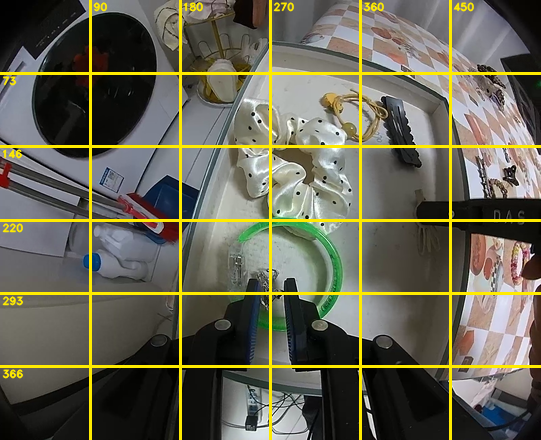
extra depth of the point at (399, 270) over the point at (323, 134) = 23 millimeters.
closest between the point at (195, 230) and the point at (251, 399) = The point at (195, 230).
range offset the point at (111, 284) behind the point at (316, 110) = 349 millimeters.
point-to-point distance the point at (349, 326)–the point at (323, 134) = 138 millimeters.
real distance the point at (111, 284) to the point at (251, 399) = 641 millimeters.
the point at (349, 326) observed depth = 139 millimeters.
